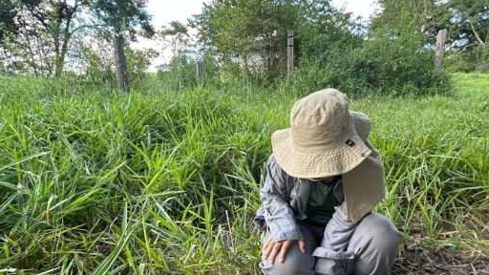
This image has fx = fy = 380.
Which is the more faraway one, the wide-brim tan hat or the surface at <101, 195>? The surface at <101, 195>
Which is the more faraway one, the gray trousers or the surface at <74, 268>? The surface at <74, 268>
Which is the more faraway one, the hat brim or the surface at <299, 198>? The surface at <299, 198>
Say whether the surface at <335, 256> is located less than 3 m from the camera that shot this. Yes
